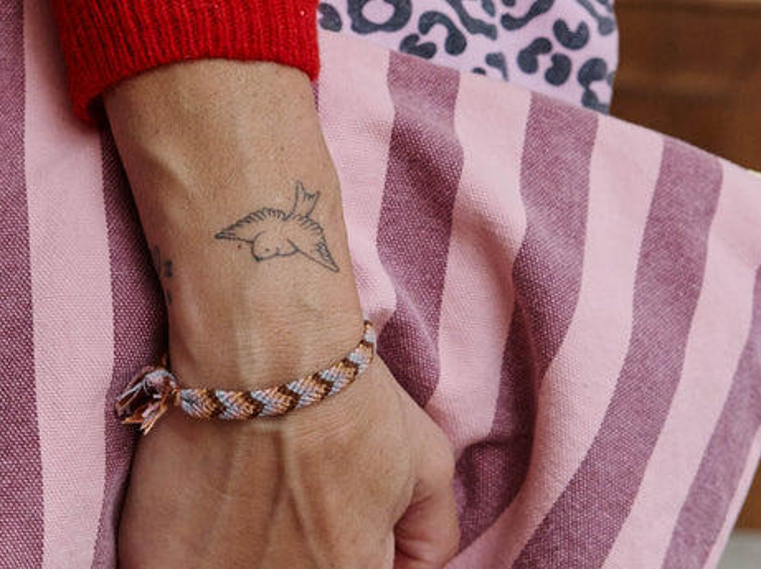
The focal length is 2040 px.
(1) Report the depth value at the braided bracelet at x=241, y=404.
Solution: About 19.4 inches
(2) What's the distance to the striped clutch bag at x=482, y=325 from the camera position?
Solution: About 21.7 inches
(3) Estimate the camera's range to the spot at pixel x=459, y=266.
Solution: About 21.6 inches
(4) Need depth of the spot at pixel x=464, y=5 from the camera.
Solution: About 22.6 inches
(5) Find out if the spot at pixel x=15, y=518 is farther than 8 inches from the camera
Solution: Yes
